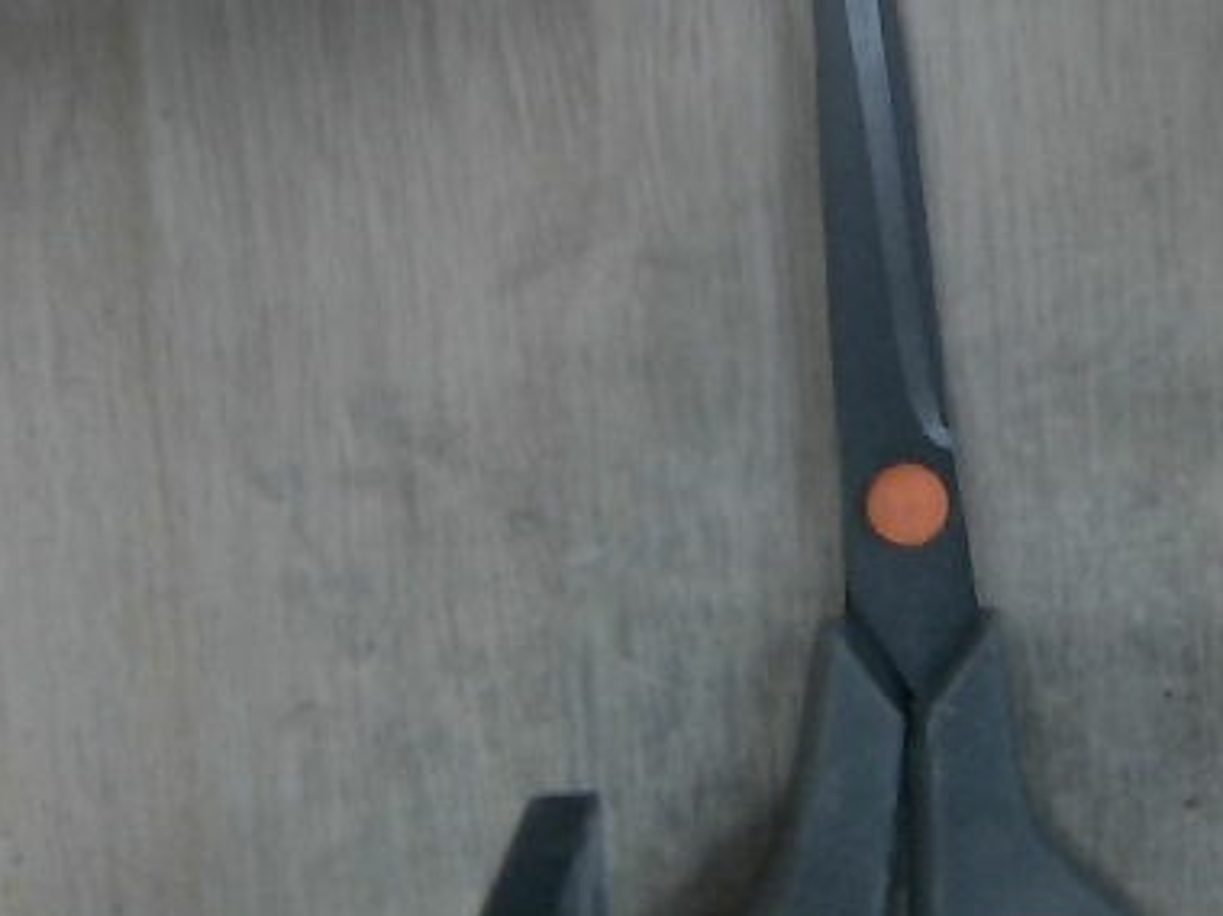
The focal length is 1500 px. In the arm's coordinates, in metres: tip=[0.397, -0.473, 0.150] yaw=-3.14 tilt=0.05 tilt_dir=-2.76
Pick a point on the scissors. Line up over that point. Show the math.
Scissors: at (918, 843)
Where the gripper would land: (916, 769)
Gap right in the picture ≈ 0.001 m
Gap up in the picture ≈ -0.010 m
Picture right, in the arm's axes = (cos(yaw), sin(yaw)) = (cos(-3.14), sin(-3.14)) = (-1.000, -0.002)
Picture up, in the arm's axes = (-sin(yaw), cos(yaw)) = (0.002, -1.000)
Move = gap right × picture right + gap up × picture up = 0.001 × (-1.000, -0.002) + (-0.010) × (0.002, -1.000) = (-0.001, 0.010) m
New position = tip + move = (0.397, -0.473) + (-0.001, 0.010) = (0.396, -0.463) m
Distance to move = √((-0.001)² + 0.010²) = 0.010 m
Already lined up (within 0.02 m)? 0.010 < 0.02, so yes
